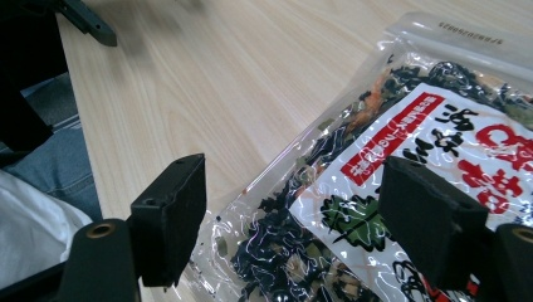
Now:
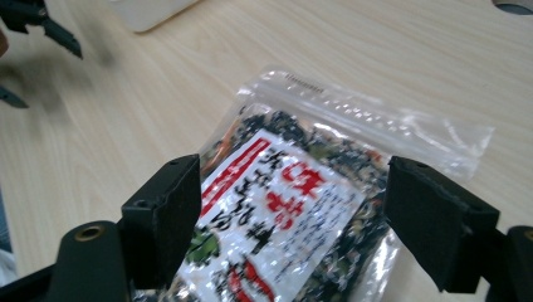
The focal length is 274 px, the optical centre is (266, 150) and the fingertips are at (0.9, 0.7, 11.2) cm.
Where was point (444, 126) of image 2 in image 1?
out of view
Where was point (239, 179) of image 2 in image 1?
[409, 139]
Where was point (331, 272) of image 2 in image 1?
out of view
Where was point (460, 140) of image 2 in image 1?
out of view
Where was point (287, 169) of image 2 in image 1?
[482, 132]
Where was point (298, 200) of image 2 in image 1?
[510, 175]
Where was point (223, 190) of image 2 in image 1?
[388, 151]
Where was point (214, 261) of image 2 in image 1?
[390, 246]
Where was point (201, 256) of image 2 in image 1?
[369, 236]
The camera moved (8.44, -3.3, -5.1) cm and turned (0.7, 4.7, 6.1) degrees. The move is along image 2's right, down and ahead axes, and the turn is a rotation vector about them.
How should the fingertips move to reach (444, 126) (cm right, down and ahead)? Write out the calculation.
Same point in image 1: out of view, so can't triangulate
Depth by eye ~ 21.7 cm
Right of the camera = (x - centre x) * depth / focal length = (444 - 266) * 21.7 / 274 = 14.1 cm
Down from the camera = (y - centre y) * depth / focal length = (126 - 150) * 21.7 / 274 = -1.9 cm
Offset = (right, down, depth) - fingertips = (14.1, -1.9, 21.7) - (0.9, 0.7, 11.2) = (13.2, -2.6, 10.5) cm
Between the fingers? no
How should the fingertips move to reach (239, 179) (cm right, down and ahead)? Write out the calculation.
Same point in image 1: (409, 139)
Lens distortion: small
Corrected for the turn = (409, 139) rotated by (-0.7, -4.7, -6.1) degrees = (380, 129)
Parallax in x = 380 - 239 = 141 px
Pixels from centre = 380 - 266 = 114 px
Depth = (focal length * move right - pixels from centre * move ahead) / parallax = (274 * 8.44 - 114 * (-5.1)) / 141 = (2312.56 - (-581.4)) / 141 = 2893.96 / 141 = 20.5 cm
Right of the camera = (x - centre x) * depth / focal length = (239 - 266) * 20.5 / 274 = -2.0 cm
Down from the camera = (y - centre y) * depth / focal length = (179 - 150) * 20.5 / 274 = 2.2 cm
Offset = (right, down, depth) - fingertips = (-2.0, 2.2, 20.5) - (0.9, 0.7, 11.2) = (-2.9, 1.5, 9.3) cm
Between the fingers? no
